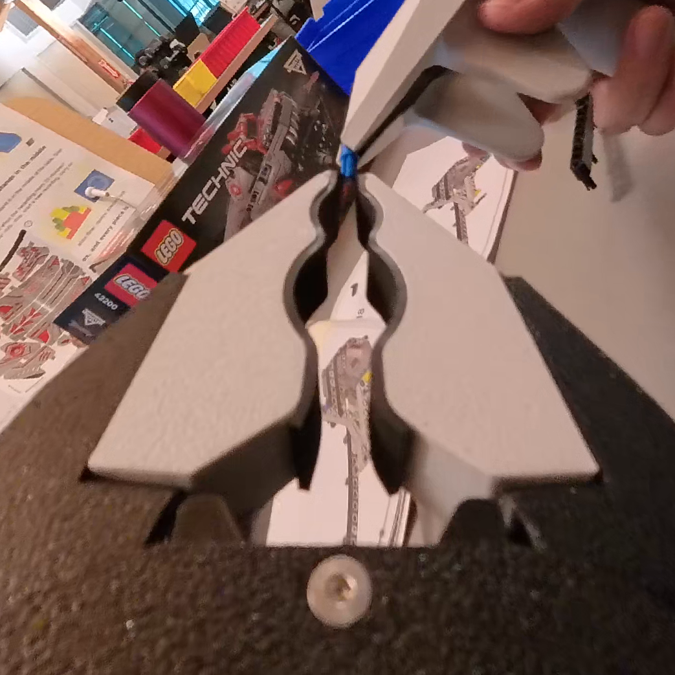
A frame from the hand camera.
Prompt: Compute the depth of the surface at (164, 62) in camera coordinates. (Unit: mm)
Response: 2318 millimetres

Prompt: The surface at (13, 376) to the surface at (57, 224), how far? (Unit: mm)
Response: 139 millimetres

Prompt: As seen in the photo, which lies farther from the camera: the surface at (13, 376) or the surface at (341, 450)?
Response: the surface at (13, 376)

Prompt: Depth to the surface at (57, 224), please. (Unit: mm)
Response: 467 millimetres

Prompt: What's the depth to the surface at (189, 375)? (Unit: mm)
Response: 80 millimetres

